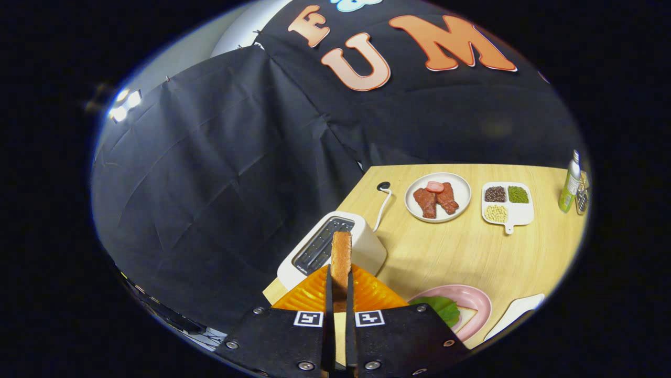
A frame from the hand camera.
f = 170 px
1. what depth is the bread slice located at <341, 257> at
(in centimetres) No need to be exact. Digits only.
13
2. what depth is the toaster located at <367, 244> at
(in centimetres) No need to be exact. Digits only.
32
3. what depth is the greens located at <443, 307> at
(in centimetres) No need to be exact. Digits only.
21
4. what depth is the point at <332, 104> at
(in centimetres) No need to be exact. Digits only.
88
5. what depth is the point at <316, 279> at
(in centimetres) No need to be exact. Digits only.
11
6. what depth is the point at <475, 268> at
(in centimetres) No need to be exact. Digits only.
25
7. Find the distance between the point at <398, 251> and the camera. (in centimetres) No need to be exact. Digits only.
41
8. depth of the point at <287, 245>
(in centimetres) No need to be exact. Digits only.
95
